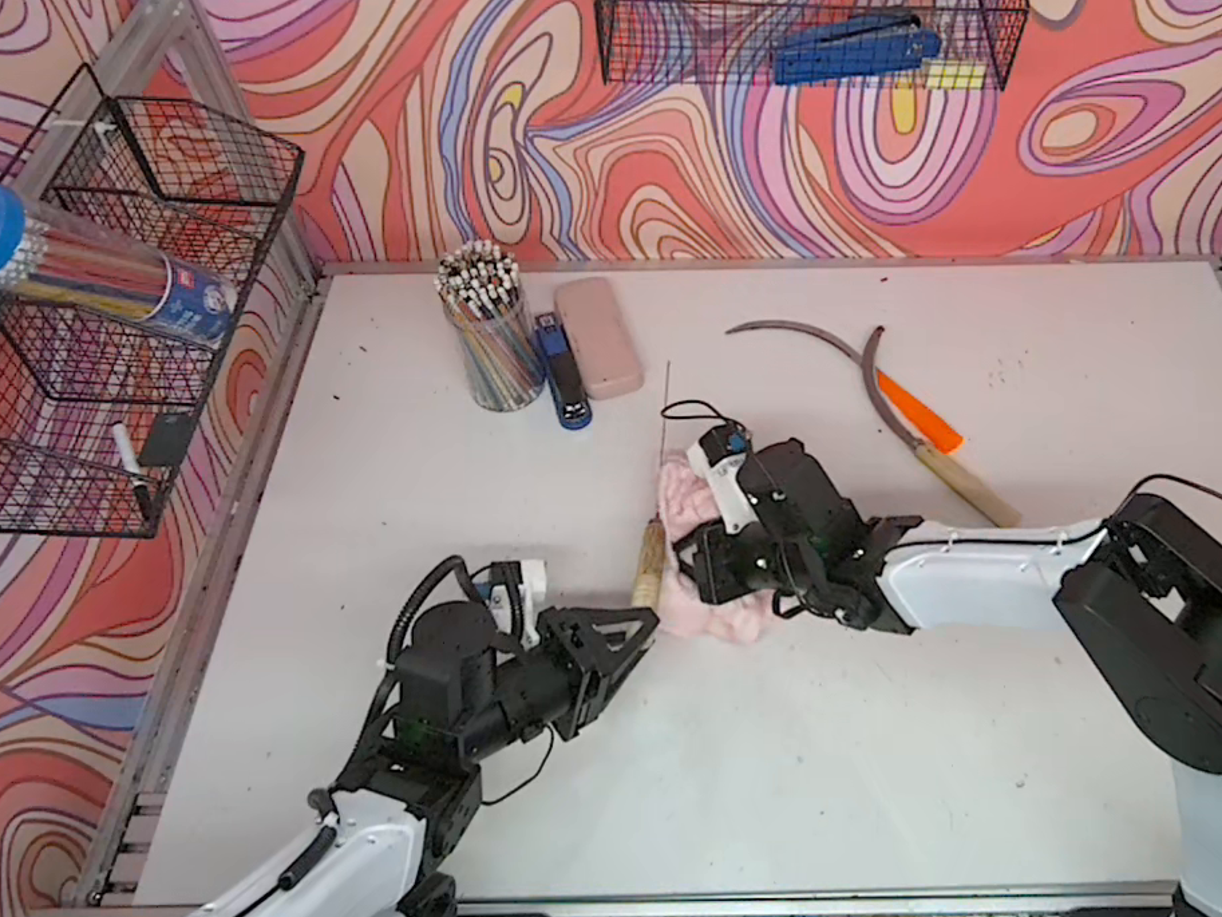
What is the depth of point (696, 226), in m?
1.23
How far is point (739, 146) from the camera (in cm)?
114.2
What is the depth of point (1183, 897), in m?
0.66
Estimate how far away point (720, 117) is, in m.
1.12
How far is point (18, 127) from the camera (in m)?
0.75
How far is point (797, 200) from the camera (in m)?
1.20
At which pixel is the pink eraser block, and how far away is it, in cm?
(602, 334), 112.4 cm
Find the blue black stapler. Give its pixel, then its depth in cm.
(560, 364), 107.9 cm
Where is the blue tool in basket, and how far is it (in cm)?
(900, 43), 87.4 cm
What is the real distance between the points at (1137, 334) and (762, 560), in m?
0.61
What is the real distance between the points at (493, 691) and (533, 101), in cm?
65.6
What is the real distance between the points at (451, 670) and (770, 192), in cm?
72.0
